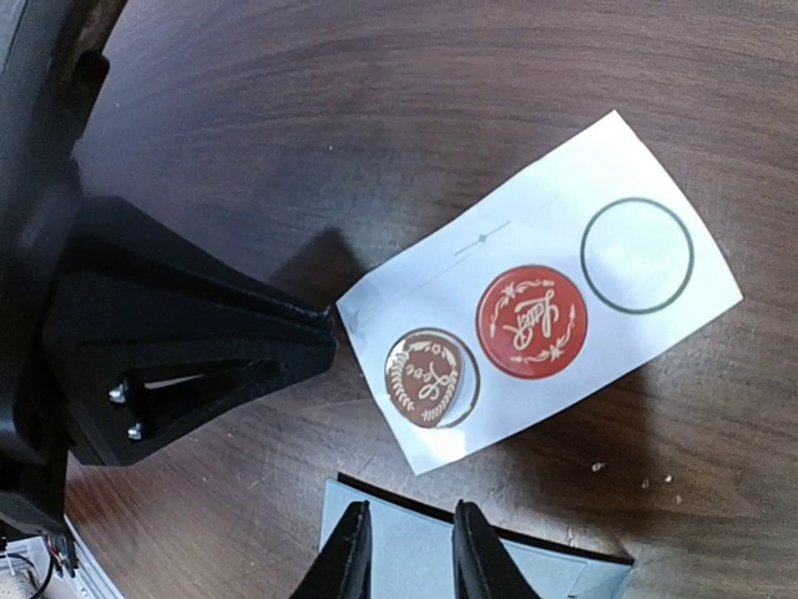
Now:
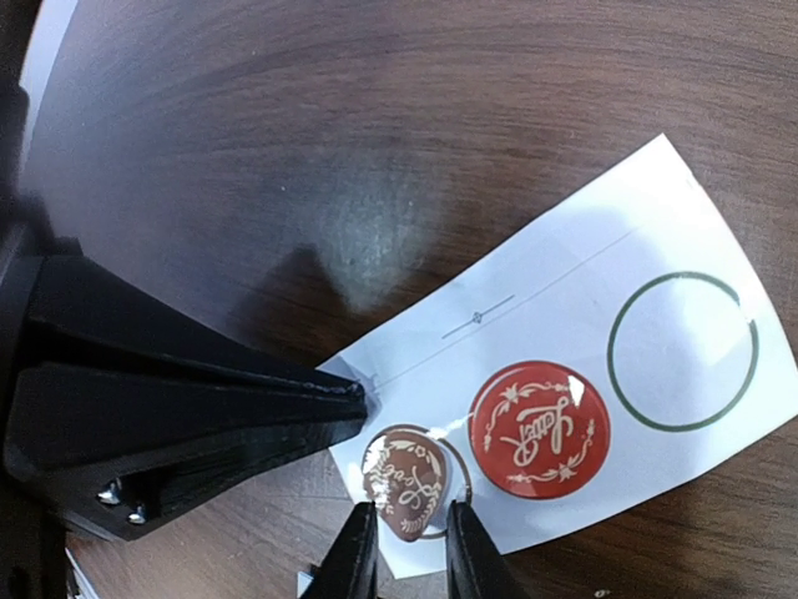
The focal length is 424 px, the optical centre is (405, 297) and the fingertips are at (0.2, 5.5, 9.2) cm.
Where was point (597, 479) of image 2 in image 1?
[581, 357]
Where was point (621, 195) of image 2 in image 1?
[591, 146]
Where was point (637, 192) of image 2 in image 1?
[603, 144]
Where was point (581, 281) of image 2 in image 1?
[559, 207]
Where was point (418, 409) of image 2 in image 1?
[434, 314]
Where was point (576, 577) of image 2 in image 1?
[576, 451]
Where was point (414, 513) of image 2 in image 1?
[434, 403]
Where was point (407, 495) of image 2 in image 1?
[426, 389]
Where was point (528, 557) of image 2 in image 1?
[533, 434]
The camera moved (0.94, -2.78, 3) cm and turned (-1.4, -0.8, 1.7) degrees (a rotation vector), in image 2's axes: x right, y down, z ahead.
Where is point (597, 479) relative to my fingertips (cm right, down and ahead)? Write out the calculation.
In image 1: (581, 357)
Lens distortion: too large to triangulate
Depth by eye ≈ 8.2 cm
Right of the camera ≈ 4.3 cm
Down from the camera ≈ 4.1 cm
From the fingertips = (right, down, depth) − fingertips = (4.3, 4.1, 8.2) − (0.2, 5.5, 9.2) = (4.1, -1.4, -1.0) cm
Would closing now pinch that exact spot? maybe
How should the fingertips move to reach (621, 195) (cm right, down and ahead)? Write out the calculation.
In image 1: (591, 146)
Lens distortion: too large to triangulate
Depth by eye ≈ 8.2 cm
Right of the camera ≈ 4.7 cm
Down from the camera ≈ -2.2 cm
From the fingertips = (right, down, depth) − fingertips = (4.7, -2.2, 8.2) − (0.2, 5.5, 9.2) = (4.5, -7.7, -1.0) cm
Would closing now pinch that exact spot? no
